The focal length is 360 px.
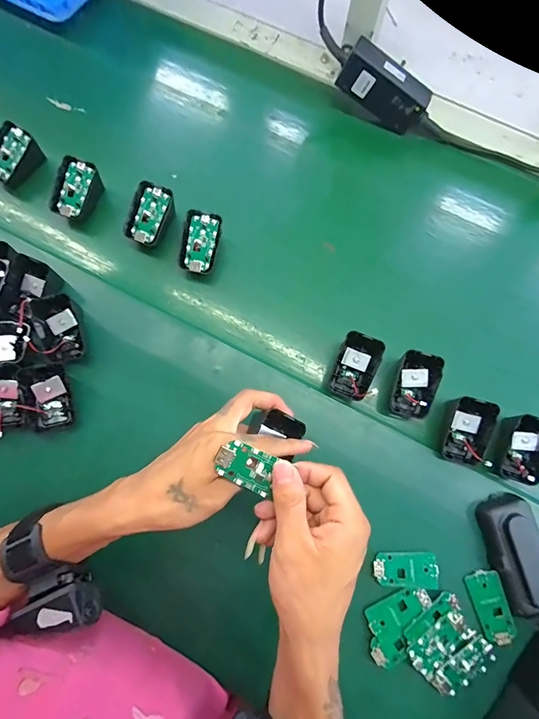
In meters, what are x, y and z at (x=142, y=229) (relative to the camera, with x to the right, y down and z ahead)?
(-0.151, -0.154, 0.429)

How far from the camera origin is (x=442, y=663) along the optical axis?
345mm

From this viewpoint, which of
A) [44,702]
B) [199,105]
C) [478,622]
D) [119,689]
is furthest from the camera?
[199,105]

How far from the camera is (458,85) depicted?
0.55 meters

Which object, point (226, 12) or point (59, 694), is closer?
point (59, 694)

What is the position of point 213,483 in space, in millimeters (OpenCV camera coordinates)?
(-42, 94, 274)

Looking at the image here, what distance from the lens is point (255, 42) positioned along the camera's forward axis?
20.56 inches

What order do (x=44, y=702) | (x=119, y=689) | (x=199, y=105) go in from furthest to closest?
(x=199, y=105)
(x=119, y=689)
(x=44, y=702)

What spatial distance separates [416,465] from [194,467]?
244mm

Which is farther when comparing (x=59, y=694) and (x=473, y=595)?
(x=473, y=595)

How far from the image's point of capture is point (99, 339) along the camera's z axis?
40.4 cm

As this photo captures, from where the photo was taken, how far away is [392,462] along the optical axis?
15.34 inches

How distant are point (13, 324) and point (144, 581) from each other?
297mm

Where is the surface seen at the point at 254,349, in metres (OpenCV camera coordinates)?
(-0.017, -0.011, 0.415)

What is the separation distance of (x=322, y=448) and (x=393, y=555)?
0.13m

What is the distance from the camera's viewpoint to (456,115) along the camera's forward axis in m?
0.49

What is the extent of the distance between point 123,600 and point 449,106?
70.6 cm

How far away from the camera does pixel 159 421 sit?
0.40 meters

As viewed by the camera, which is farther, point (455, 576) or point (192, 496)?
point (455, 576)

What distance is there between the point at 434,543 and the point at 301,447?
192mm

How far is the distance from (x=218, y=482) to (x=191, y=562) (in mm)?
170

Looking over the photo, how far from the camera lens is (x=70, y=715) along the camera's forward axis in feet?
0.70

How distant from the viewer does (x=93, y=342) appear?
0.40 m
